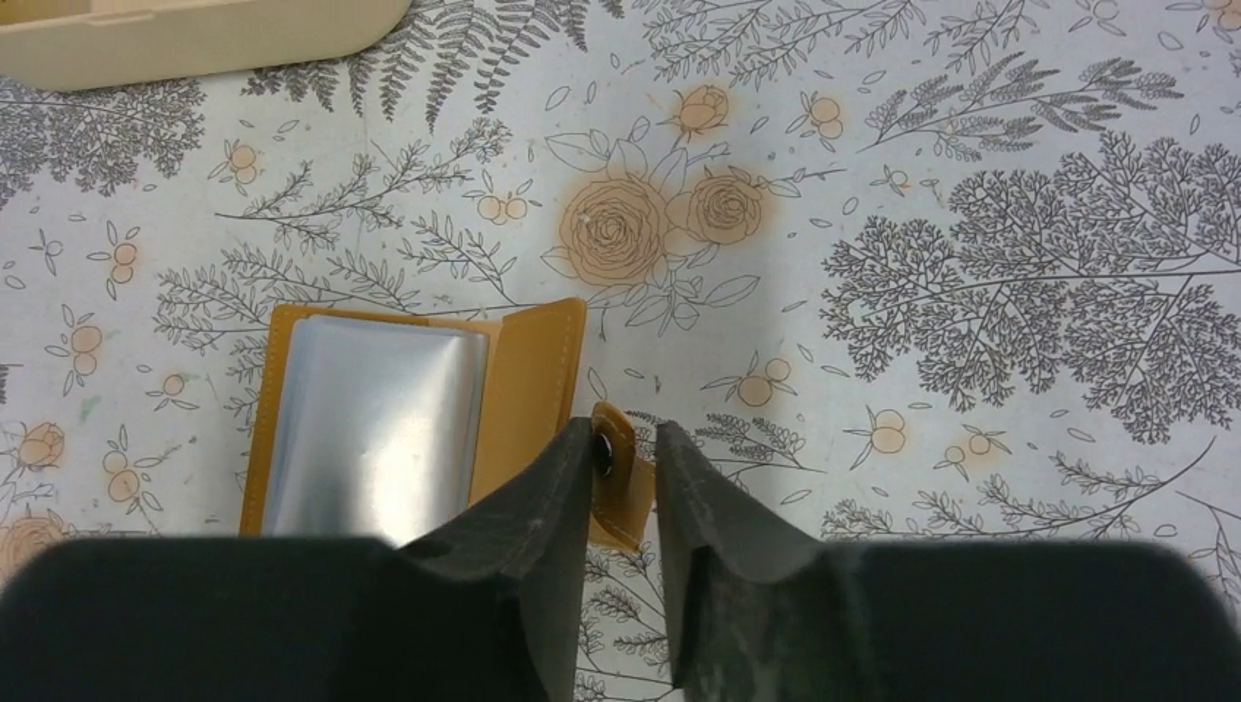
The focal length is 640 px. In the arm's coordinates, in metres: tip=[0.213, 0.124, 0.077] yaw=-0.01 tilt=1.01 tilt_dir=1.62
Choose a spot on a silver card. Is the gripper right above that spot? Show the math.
Silver card: pixel (381, 398)
Spot straight below the gripper: (647, 438)
Gap right in the picture ≈ -0.095 m
Gap up in the picture ≈ 0.015 m
Picture right, in the arm's axes = (cos(yaw), sin(yaw)) = (cos(-0.01), sin(-0.01)) = (1.000, -0.010)
Picture up, in the arm's axes = (-sin(yaw), cos(yaw)) = (0.010, 1.000)
Move = gap right * picture right + gap up * picture up = -0.095 * (1.000, -0.010) + 0.015 * (0.010, 1.000) = (-0.095, 0.016) m
New position = tip + move = (0.213, 0.124) + (-0.095, 0.016) = (0.118, 0.140) m
Length of the move = sqrt((-0.095)^2 + 0.016^2) = 0.096 m
Lined up (within 0.02 m)? 0.096 >= 0.02, so no
